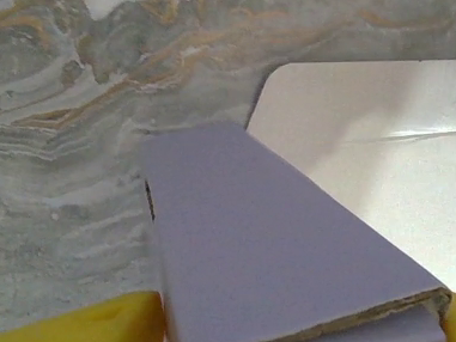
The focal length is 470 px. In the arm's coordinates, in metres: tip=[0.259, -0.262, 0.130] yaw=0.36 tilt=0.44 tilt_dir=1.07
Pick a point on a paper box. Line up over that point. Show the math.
Paper box: pixel (303, 323)
Going straight down, the gripper lands at: (287, 318)
Gap right in the picture ≈ -0.007 m (as if seen from straight overhead; perspective puts the point's pixel right of the landing spot)
Gap up in the picture ≈ 0.013 m
Picture right, in the arm's axes = (cos(yaw), sin(yaw)) = (cos(0.36), sin(0.36)) = (0.936, 0.352)
Picture up, in the arm's axes = (-sin(yaw), cos(yaw)) = (-0.352, 0.936)
Move = gap right * picture right + gap up * picture up = -0.007 * (0.936, 0.352) + 0.013 * (-0.352, 0.936) = (-0.011, 0.010) m
Goal = tip + move = (0.259, -0.262) + (-0.011, 0.010) = (0.248, -0.252) m
Length of the move = sqrt((-0.011)^2 + 0.010^2) = 0.015 m
Lined up before moving (within 0.02 m)? 0.015 < 0.02, so yes
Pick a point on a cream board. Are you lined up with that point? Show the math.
Cream board: pixel (396, 138)
Going straight down, the gripper lands at: (287, 318)
Gap right in the picture ≈ 0.098 m
Gap up in the picture ≈ 0.013 m
Picture right, in the arm's axes = (cos(yaw), sin(yaw)) = (cos(0.36), sin(0.36)) = (0.936, 0.352)
Picture up, in the arm's axes = (-sin(yaw), cos(yaw)) = (-0.352, 0.936)
Move = gap right * picture right + gap up * picture up = 0.098 * (0.936, 0.352) + 0.013 * (-0.352, 0.936) = (0.087, 0.047) m
Goal = tip + move = (0.259, -0.262) + (0.087, 0.047) = (0.346, -0.215) m
Length of the move = sqrt(0.087^2 + 0.047^2) = 0.099 m
Lined up (within 0.02 m)? 0.099 >= 0.02, so no
